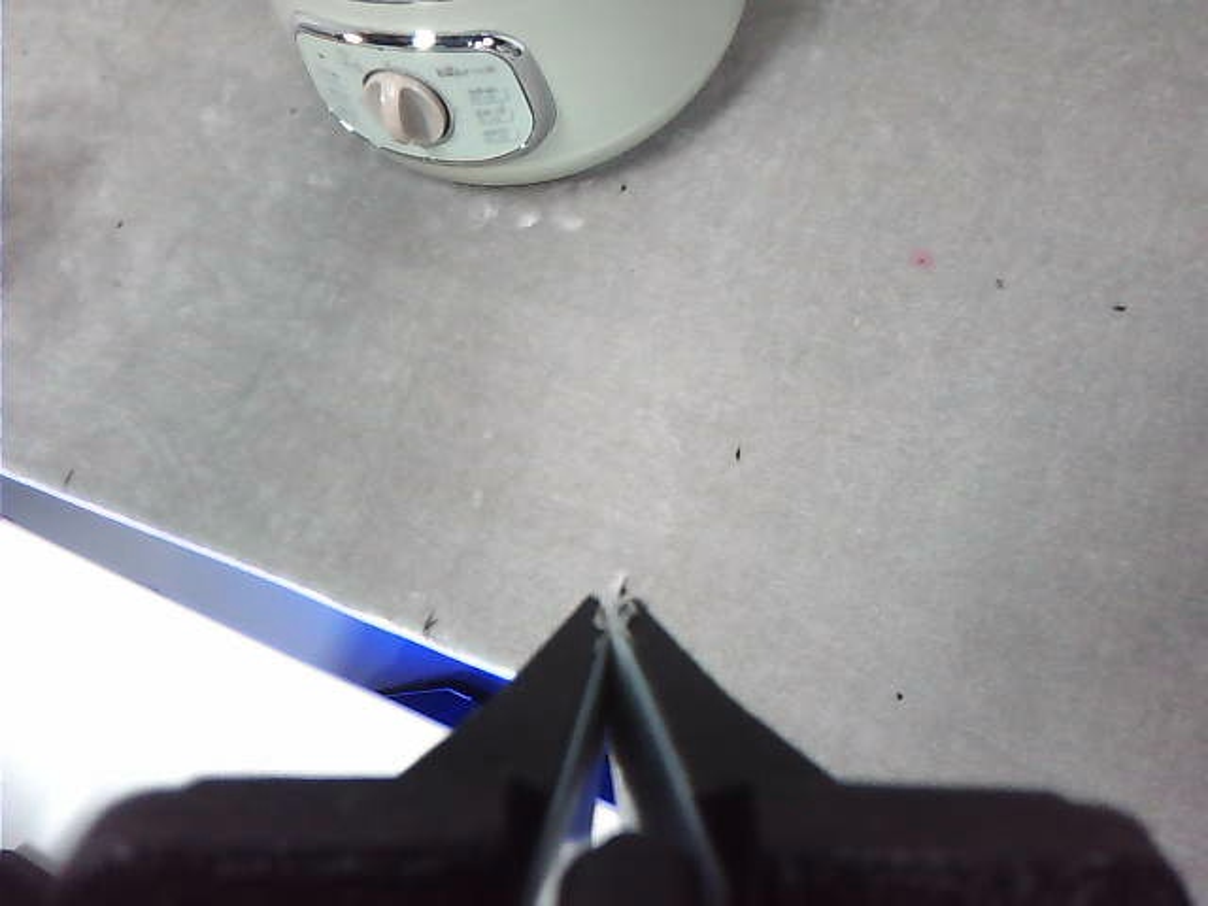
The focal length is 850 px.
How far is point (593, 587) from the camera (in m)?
0.380
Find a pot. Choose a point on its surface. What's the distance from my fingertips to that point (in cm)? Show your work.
Where the fingertips would meet: pixel (618, 614), depth ≈ 13.4 cm
Pot: pixel (623, 76), depth ≈ 39.2 cm
Ahead = object depth - fingertip depth = 39.2 - 13.4 = 25.8 cm
Right of the fingertips ≈ 0.2 cm
Down from the fingertips ≈ -19.7 cm
Total distance = √(ahead² + right² + down²) = √(25.8² + 0.2² + (-19.7)²) = 32.5 cm
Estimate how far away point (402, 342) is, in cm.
43.8
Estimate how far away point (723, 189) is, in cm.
44.2
